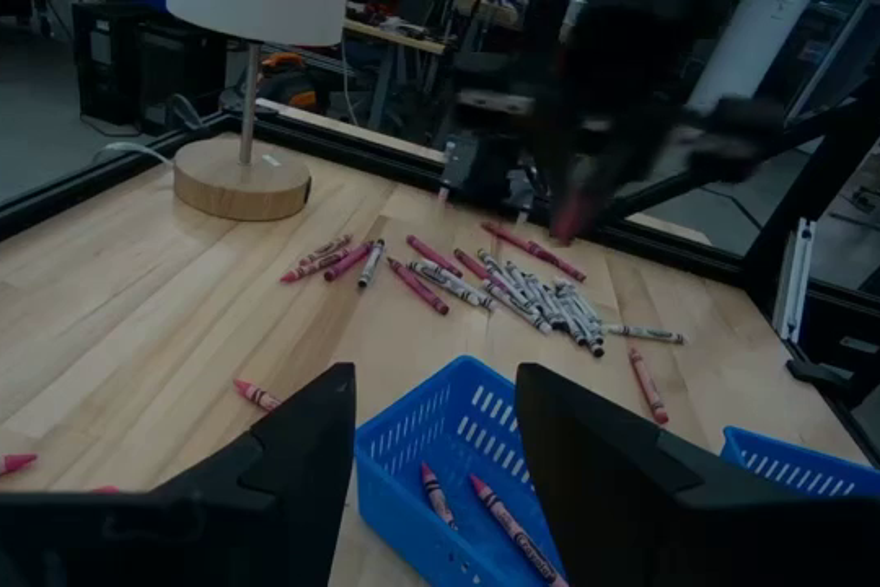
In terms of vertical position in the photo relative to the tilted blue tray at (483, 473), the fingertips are further up.
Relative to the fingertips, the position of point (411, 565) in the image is lower.
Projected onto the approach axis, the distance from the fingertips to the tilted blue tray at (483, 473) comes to 6.8 inches.
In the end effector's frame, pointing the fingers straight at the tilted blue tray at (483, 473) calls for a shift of 1.7 inches to the right and 6.2 inches down.
